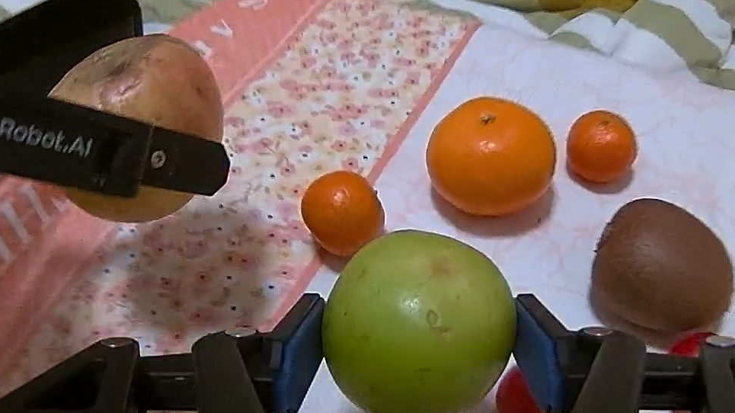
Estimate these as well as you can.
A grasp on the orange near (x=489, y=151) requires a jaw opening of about 5.8 cm.
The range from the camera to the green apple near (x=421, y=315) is 11.2 cm.
